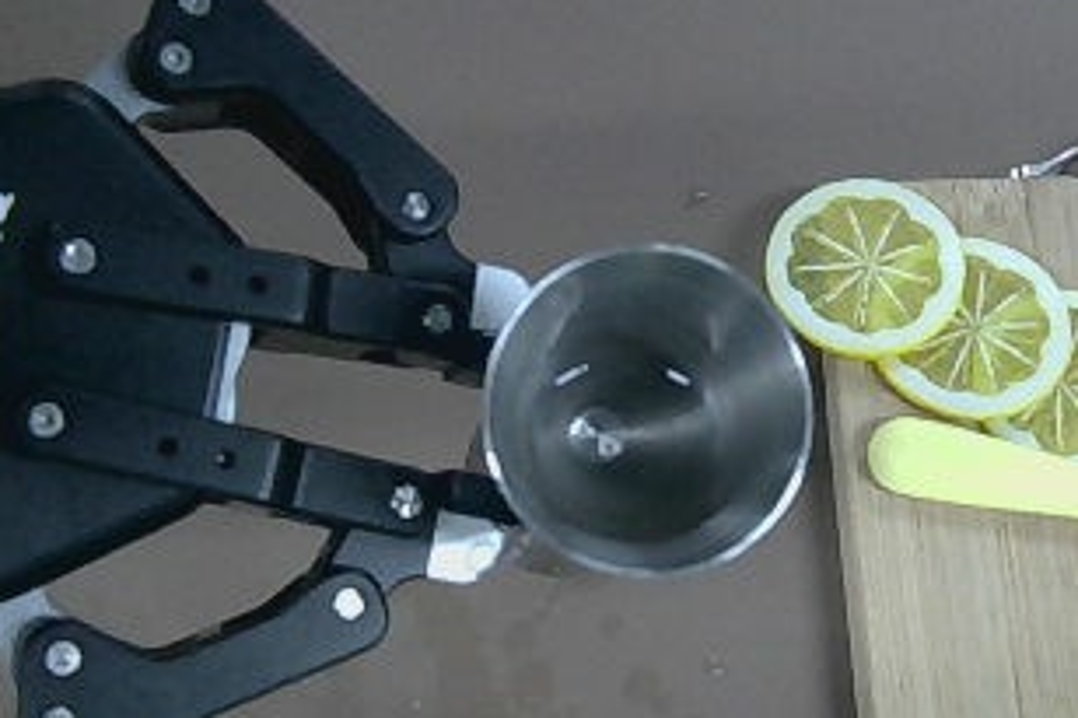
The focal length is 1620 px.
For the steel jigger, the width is 1.9 in.
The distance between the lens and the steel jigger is 10.3 in.
